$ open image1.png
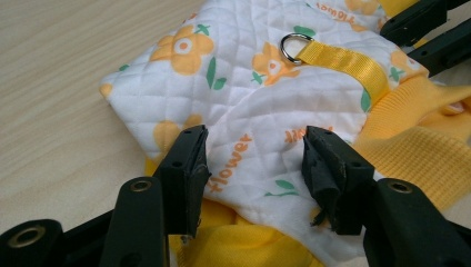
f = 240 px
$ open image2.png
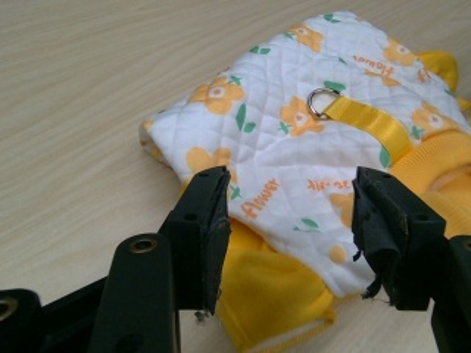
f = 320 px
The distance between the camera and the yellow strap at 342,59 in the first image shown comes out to 0.12 meters.
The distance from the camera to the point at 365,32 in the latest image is 0.23 meters.
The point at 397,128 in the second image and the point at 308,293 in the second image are 0.11 meters apart.
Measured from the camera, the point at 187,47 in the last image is 0.26 meters away.
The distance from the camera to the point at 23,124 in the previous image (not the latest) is 0.12 meters.
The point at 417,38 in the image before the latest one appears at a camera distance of 0.17 meters.
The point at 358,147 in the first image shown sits 0.10 meters from the camera.
